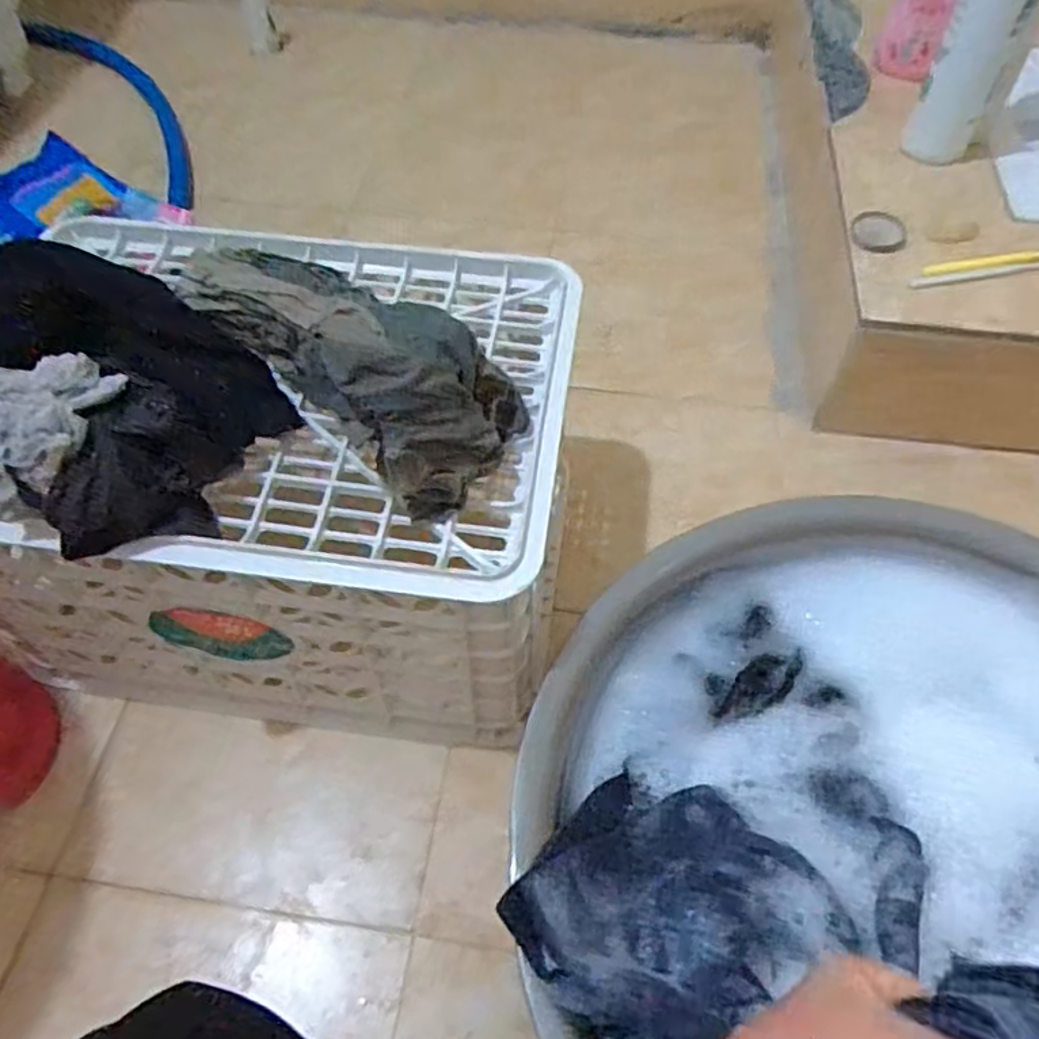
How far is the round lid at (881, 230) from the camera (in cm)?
84.3
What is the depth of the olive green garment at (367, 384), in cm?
56.0
